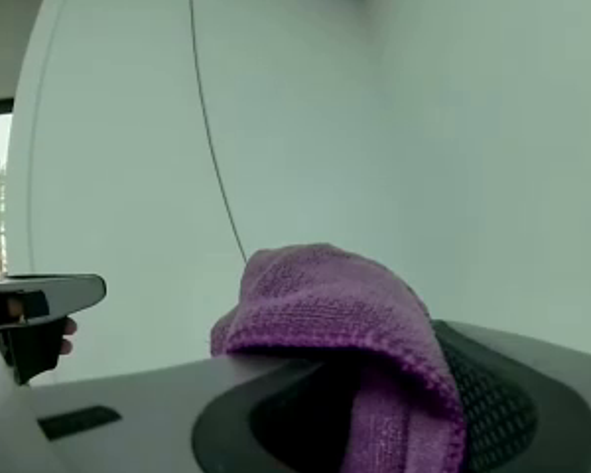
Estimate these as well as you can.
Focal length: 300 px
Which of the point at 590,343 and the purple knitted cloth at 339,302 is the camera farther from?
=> point at 590,343
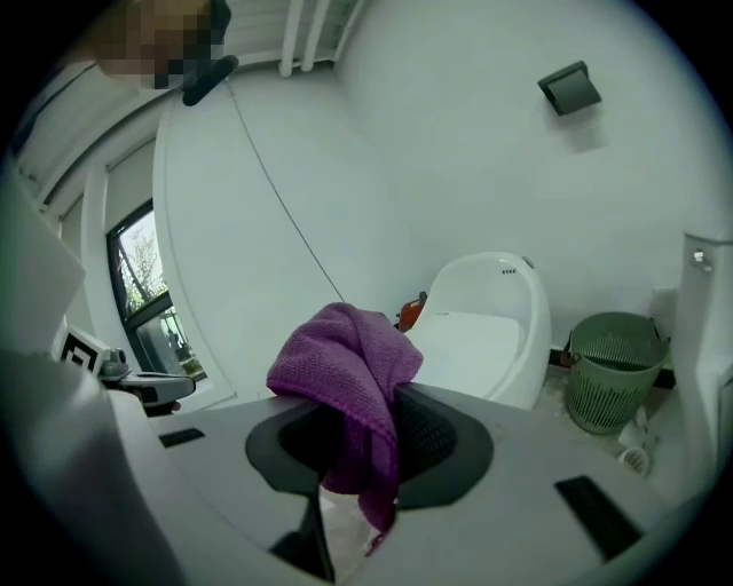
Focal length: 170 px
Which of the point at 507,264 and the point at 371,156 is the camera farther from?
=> point at 371,156
